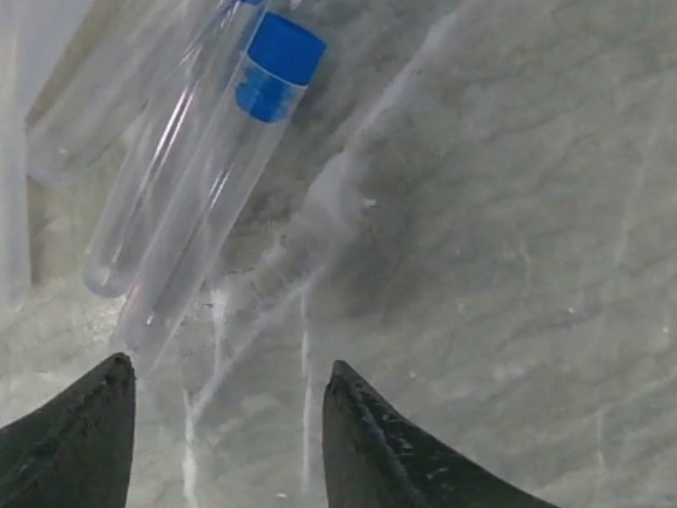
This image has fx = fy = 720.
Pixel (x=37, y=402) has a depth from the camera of seven inches.
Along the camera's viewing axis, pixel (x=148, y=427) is seven inches out.
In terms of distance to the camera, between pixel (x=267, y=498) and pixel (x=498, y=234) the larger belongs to pixel (x=267, y=498).
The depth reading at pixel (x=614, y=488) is eight inches.
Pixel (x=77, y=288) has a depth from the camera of six inches.
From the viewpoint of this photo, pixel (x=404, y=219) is six inches away.
